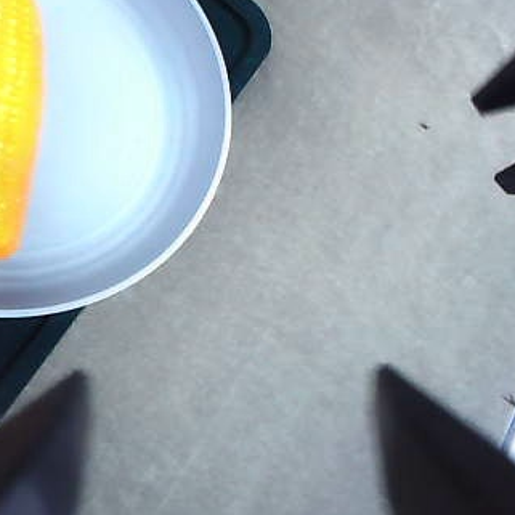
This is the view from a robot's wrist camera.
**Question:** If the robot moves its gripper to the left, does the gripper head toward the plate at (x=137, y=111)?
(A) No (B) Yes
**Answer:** (B)

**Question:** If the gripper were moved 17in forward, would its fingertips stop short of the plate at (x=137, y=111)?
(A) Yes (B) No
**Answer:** (B)

